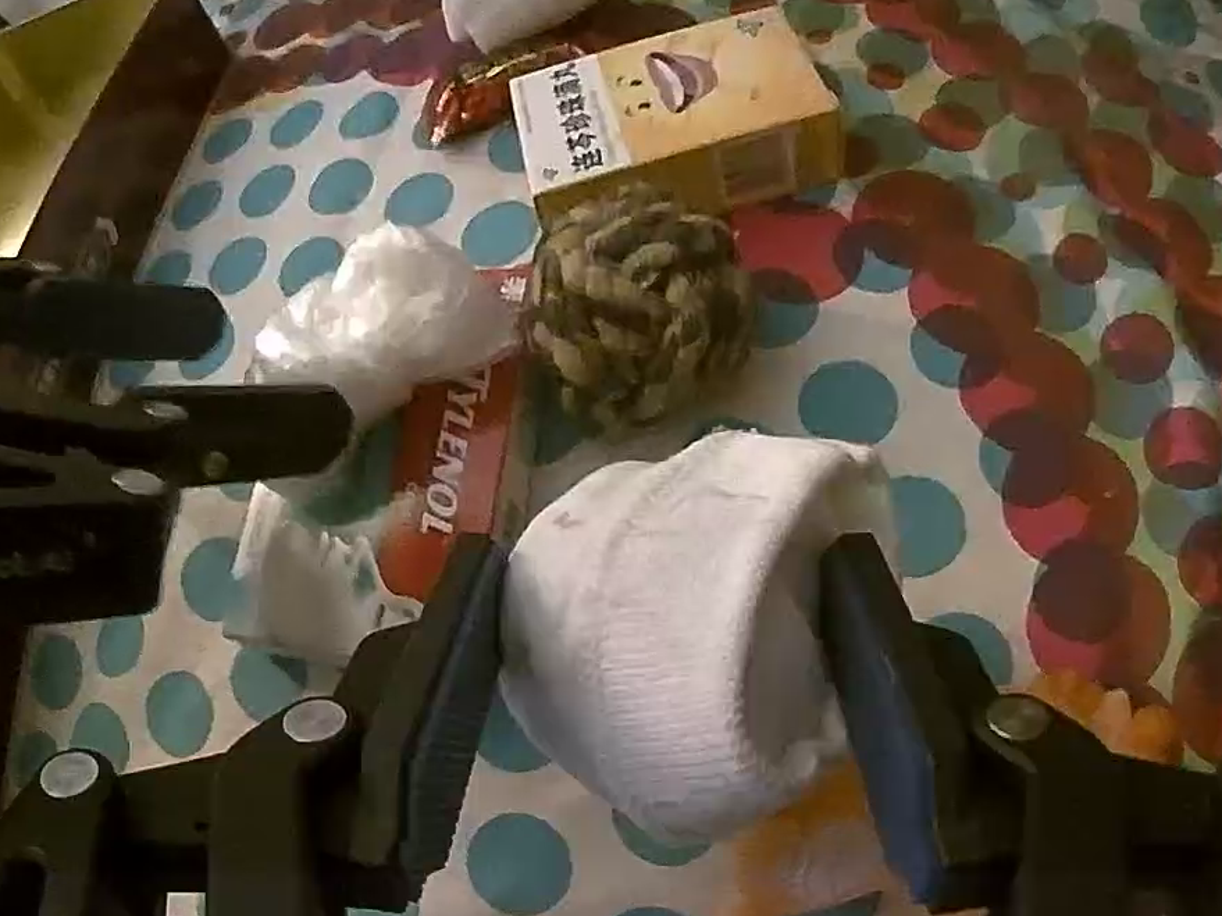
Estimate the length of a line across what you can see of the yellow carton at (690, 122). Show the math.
Physical size ≈ 8.3 cm
Edge pixels: (526, 166), (827, 87)
Apparent size = √((827 - 526)² + (166 - 87)²) = 311 px
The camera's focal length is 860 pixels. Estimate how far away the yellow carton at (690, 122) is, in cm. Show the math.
Distance = focal length × physical size / apparent size = 860 × 8.3 / 311 = 23.0 cm
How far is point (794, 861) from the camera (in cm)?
15.0
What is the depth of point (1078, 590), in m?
0.169
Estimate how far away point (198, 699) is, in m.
0.187
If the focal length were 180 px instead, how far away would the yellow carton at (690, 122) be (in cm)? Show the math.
Distance = focal length × physical size / apparent size = 180 × 8.3 / 311 = 4.8 cm
